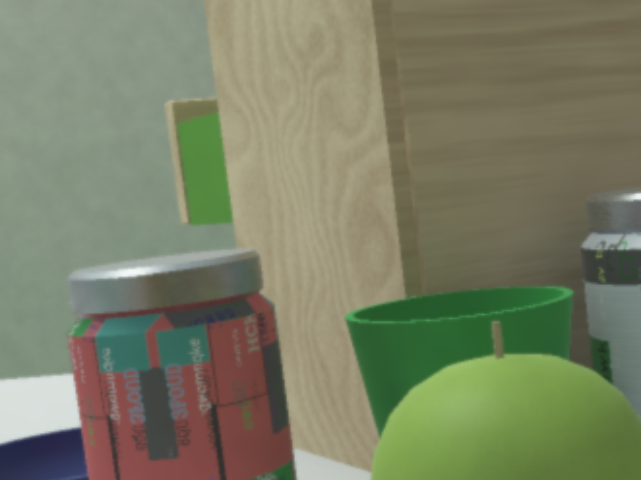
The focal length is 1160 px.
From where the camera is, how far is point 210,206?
0.71 metres

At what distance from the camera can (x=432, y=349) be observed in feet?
1.27

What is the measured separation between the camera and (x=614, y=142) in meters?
0.52

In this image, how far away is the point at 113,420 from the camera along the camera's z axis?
0.37 m

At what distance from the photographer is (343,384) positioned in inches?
20.70

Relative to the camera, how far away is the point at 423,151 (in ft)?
1.54

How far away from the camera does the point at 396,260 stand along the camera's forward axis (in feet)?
1.55

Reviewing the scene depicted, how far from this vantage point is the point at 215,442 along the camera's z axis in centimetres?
37.0

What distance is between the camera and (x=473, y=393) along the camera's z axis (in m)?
0.31
